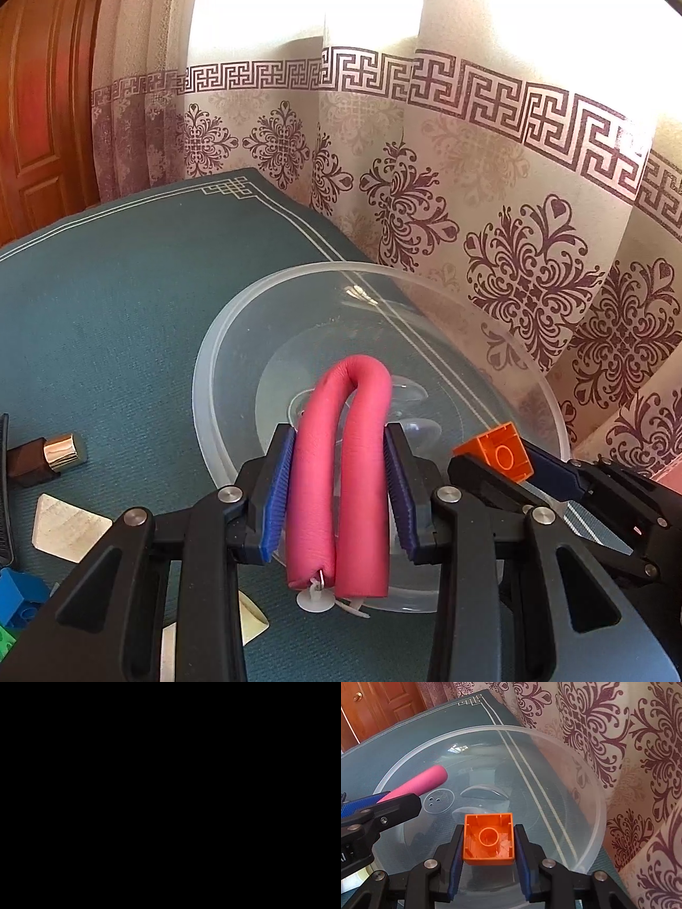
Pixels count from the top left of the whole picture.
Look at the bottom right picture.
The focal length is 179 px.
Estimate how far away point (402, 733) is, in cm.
42.5
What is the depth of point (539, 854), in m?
0.09
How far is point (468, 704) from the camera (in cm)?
45.4
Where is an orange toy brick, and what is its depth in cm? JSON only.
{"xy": [488, 838], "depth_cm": 11.3}
